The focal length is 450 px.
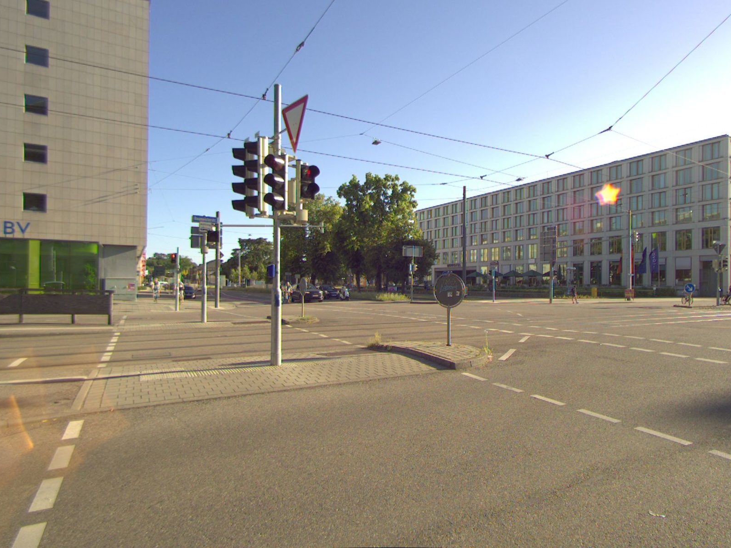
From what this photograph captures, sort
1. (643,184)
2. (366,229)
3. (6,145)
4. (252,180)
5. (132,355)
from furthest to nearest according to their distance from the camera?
1. (643,184)
2. (366,229)
3. (6,145)
4. (132,355)
5. (252,180)

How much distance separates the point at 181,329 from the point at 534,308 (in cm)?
1636

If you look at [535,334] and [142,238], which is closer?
[535,334]

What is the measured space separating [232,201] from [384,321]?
8.78 m

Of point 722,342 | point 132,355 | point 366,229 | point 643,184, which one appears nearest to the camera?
point 132,355

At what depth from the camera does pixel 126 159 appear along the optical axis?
35.6 m

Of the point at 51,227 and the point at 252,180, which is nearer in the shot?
the point at 252,180

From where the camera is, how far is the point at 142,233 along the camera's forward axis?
3606 centimetres

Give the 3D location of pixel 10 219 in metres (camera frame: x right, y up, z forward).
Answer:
(-21.81, 3.19, 29.15)

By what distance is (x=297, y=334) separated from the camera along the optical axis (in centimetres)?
1185

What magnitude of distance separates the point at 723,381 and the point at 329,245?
2961 inches

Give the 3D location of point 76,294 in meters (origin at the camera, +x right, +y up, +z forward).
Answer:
(-9.18, -0.63, 14.91)

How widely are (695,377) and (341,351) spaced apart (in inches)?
225

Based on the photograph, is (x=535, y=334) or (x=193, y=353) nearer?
(x=193, y=353)

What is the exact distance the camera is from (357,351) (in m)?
8.14

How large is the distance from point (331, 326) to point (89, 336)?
6.06 meters

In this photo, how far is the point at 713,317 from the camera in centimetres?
1696

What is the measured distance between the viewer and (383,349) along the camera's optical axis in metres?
8.36

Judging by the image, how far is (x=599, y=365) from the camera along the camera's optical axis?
7.26 meters

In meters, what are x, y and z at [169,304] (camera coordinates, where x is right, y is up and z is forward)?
(-11.54, -1.75, 27.34)

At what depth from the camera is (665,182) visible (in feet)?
229

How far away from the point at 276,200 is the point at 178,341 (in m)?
5.09

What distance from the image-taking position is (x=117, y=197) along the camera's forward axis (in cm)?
3529
